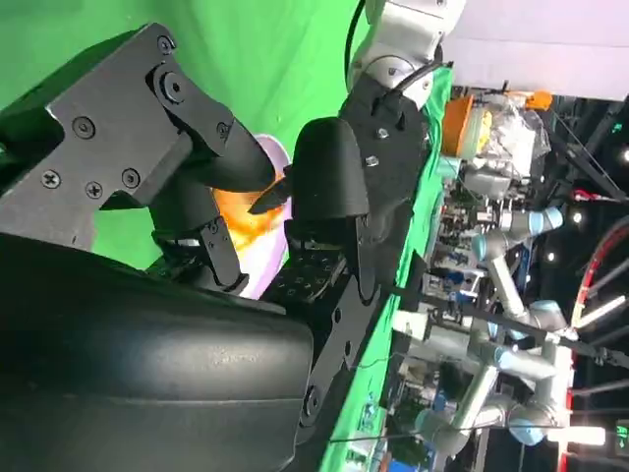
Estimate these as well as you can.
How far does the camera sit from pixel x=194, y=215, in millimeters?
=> 107
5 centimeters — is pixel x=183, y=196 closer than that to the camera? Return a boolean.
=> False
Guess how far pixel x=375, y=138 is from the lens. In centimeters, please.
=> 22.7
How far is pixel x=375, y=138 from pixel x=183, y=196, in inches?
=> 5.9
